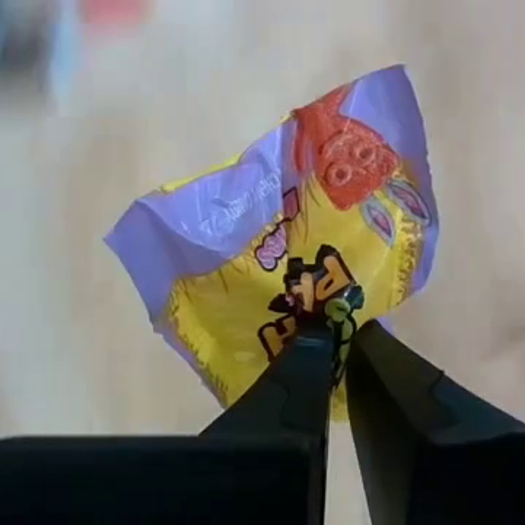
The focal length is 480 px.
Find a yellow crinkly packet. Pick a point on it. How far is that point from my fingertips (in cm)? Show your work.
Where the fingertips would meet: pixel (347, 340), depth ~ 10.9 cm
Yellow crinkly packet: pixel (290, 232), depth ~ 10.2 cm
Forward = object depth - fingertip depth = 10.2 - 10.9 = -0.7 cm
Right of the fingertips ~ -1.3 cm
Down from the fingertips ~ -2.4 cm
Distance = sqrt(forward**2 + right**2 + down**2) = sqrt((-0.7)**2 + (-1.3)**2 + (-2.4)**2) = 2.8 cm
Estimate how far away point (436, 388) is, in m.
0.071
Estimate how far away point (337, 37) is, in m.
0.220
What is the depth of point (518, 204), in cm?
21.9
